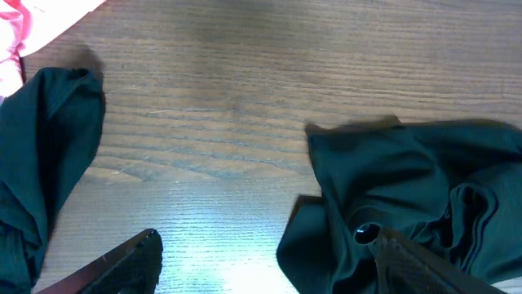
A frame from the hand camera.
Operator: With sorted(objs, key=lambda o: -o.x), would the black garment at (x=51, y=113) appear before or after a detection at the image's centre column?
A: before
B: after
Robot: B
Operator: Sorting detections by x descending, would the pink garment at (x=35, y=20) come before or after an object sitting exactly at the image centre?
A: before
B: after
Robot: B
